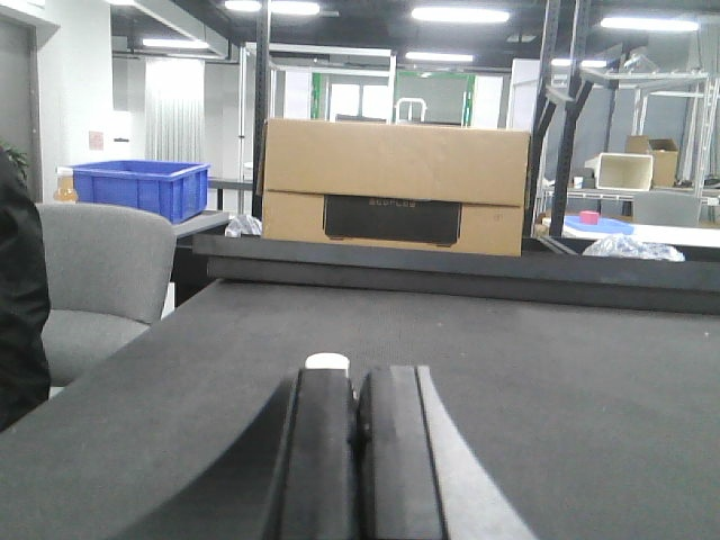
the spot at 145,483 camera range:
16 inches
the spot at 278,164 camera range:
37 inches
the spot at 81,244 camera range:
44 inches
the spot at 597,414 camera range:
22 inches
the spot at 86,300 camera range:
45 inches
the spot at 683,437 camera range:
20 inches
